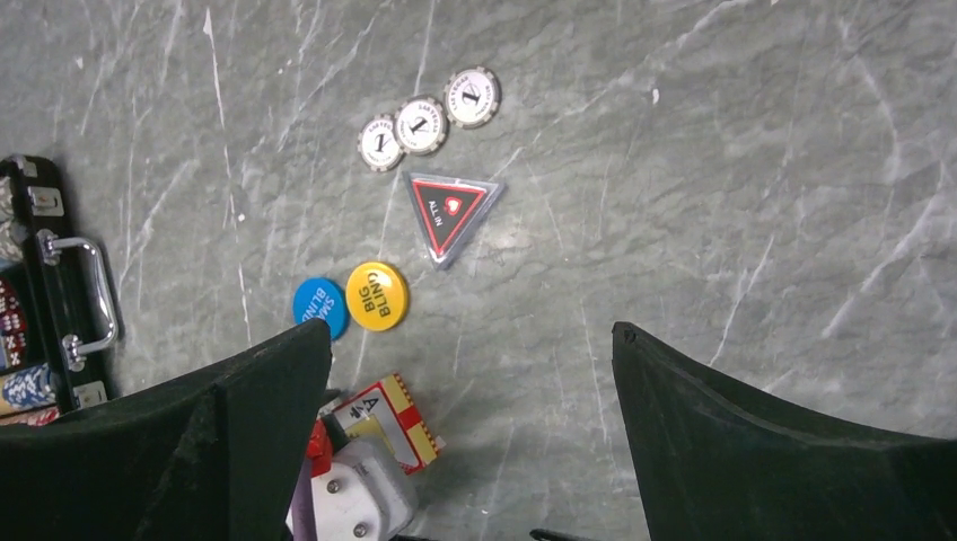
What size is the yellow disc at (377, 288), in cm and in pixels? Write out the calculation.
Real size ~ 4.9 cm
Opposite edges: (377, 262), (377, 330)
Size in the image = 330 - 262 = 68 px
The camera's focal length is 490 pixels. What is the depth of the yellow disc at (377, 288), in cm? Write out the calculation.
Distance = focal length * real size / size in the image = 490 * 4.9 / 68 = 35.3 cm
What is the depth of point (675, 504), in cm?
9.7
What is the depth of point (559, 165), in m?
0.298
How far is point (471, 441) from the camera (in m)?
0.335
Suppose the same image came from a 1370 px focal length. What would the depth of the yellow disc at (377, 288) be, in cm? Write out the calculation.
Distance = focal length * real size / size in the image = 1370 * 4.9 / 68 = 98.7 cm
